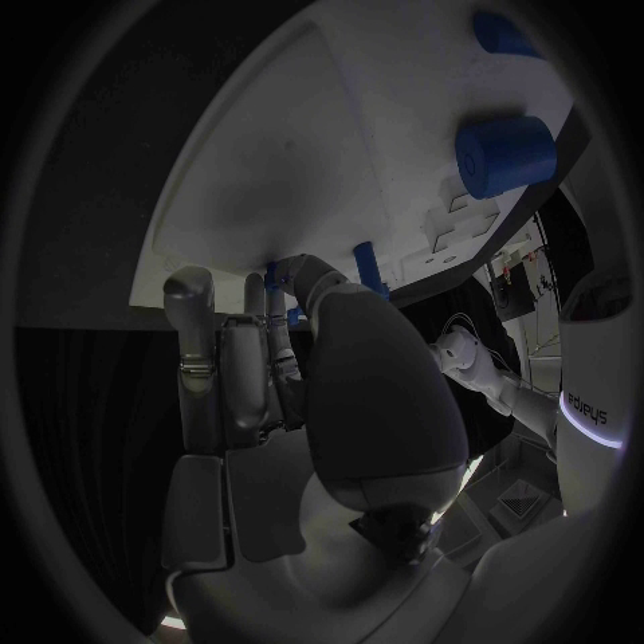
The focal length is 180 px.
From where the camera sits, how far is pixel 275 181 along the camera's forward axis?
6.7 centimetres

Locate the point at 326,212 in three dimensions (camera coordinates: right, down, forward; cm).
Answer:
(0.5, -4.9, 9.5)

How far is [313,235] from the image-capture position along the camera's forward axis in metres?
0.111

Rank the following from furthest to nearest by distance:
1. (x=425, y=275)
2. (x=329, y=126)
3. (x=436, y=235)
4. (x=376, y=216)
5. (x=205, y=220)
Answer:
(x=425, y=275) → (x=436, y=235) → (x=376, y=216) → (x=205, y=220) → (x=329, y=126)

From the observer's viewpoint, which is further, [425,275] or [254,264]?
[425,275]

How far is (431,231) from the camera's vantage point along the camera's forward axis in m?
0.139

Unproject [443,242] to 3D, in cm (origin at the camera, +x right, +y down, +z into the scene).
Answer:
(12.2, -6.2, 14.3)

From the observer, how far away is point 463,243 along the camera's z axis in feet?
0.615

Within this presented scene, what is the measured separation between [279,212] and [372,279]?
3.17 inches

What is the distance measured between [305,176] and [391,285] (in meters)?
0.288

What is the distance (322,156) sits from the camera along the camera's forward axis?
6.1 centimetres

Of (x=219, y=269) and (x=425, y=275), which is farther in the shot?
(x=425, y=275)

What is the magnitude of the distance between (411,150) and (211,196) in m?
0.103

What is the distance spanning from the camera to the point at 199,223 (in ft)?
0.230

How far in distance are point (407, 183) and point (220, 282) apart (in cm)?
17.0

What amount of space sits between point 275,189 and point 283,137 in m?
0.023

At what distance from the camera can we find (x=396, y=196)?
4.34 inches

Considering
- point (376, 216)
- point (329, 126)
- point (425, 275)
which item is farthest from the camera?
point (425, 275)

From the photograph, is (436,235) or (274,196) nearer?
(274,196)

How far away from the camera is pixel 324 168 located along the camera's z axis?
67mm

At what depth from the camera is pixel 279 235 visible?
102 mm

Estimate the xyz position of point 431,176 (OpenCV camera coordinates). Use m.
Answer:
(0.078, -0.080, 0.094)

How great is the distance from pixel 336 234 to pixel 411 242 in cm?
11.7
